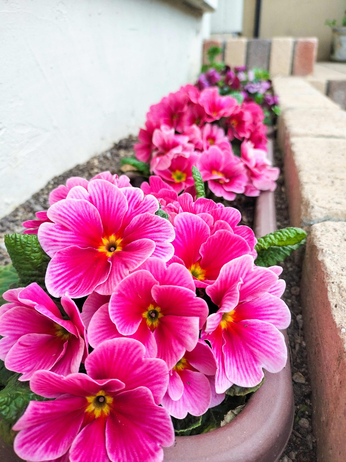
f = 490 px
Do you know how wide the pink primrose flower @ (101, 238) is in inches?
about 2 inches

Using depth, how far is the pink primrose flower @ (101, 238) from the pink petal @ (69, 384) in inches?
about 3 inches

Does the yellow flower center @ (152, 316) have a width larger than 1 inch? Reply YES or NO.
NO

